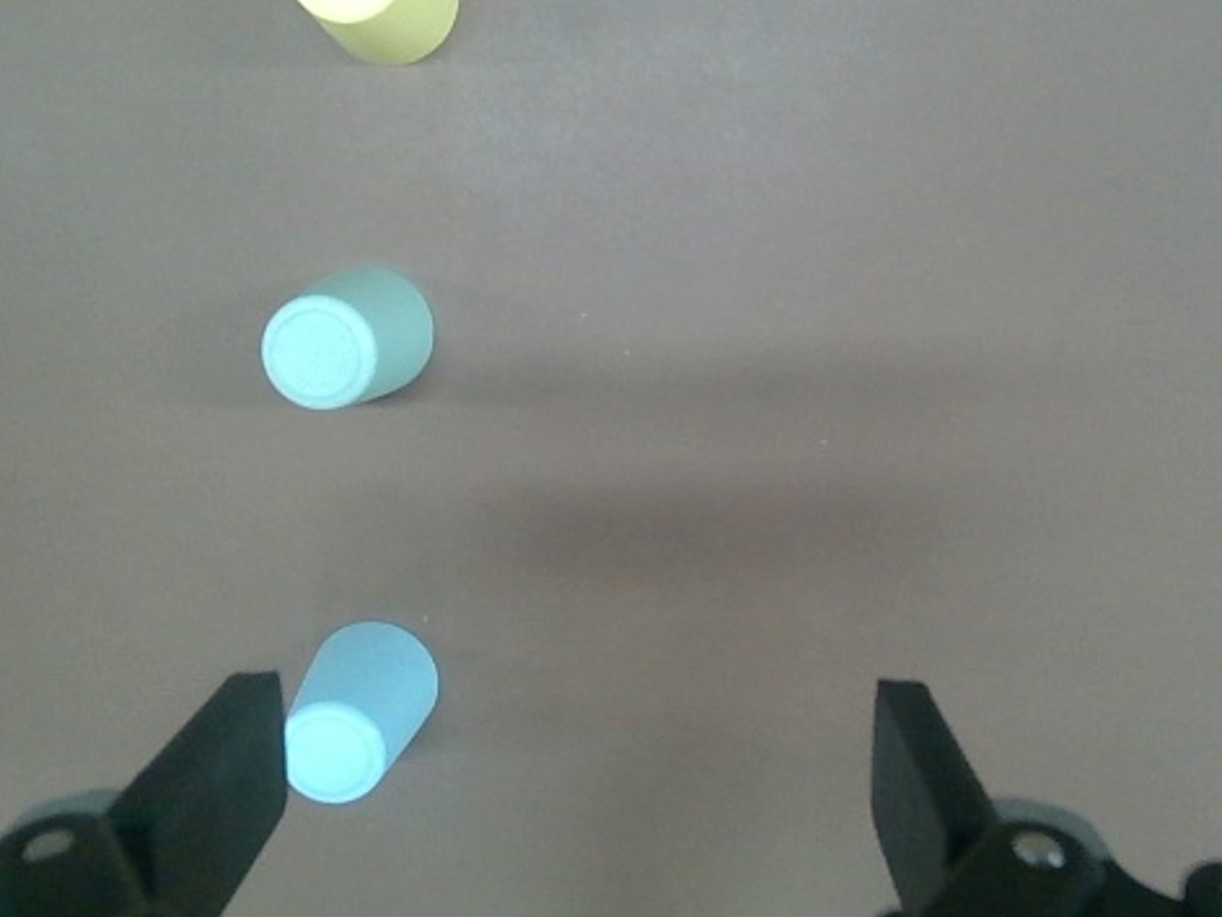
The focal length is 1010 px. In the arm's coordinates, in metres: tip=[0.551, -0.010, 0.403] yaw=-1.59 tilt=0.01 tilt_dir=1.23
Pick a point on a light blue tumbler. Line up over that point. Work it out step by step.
Light blue tumbler: pixel (366, 698)
Where the gripper would land: (636, 362)
Gap right in the picture ~ -0.142 m
Gap up in the picture ~ -0.167 m
Picture right, in the arm's axes = (cos(yaw), sin(yaw)) = (cos(-1.59), sin(-1.59)) = (-0.019, -1.000)
Picture up, in the arm's axes = (-sin(yaw), cos(yaw)) = (1.000, -0.019)
Move = gap right * picture right + gap up * picture up = -0.142 * (-0.019, -1.000) + (-0.167) * (1.000, -0.019) = (-0.164, 0.145) m
Goal = tip + move = (0.551, -0.010) + (-0.164, 0.145) = (0.387, 0.135) m
Distance to move = sqrt((-0.164)**2 + 0.145**2) = 0.219 m
Lined up before the move (within 0.02 m)? 0.219 >= 0.02, so no
